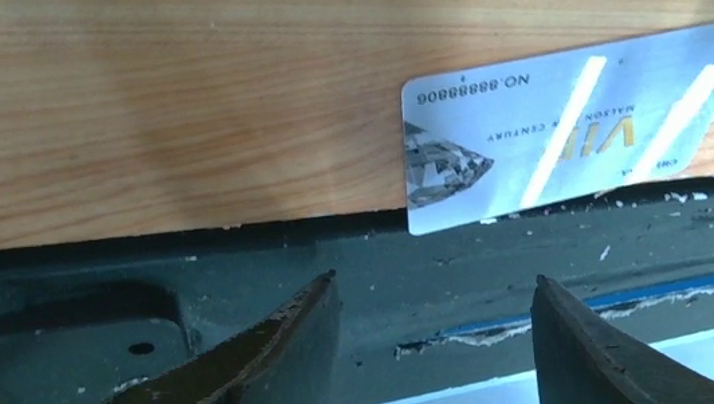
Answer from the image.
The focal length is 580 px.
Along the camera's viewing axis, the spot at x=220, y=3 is 9.7 cm out.
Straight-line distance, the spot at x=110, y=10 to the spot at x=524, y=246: 12.9 cm.
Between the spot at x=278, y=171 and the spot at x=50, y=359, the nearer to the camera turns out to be the spot at x=278, y=171.
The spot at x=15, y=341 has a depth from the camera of 14.8 cm.
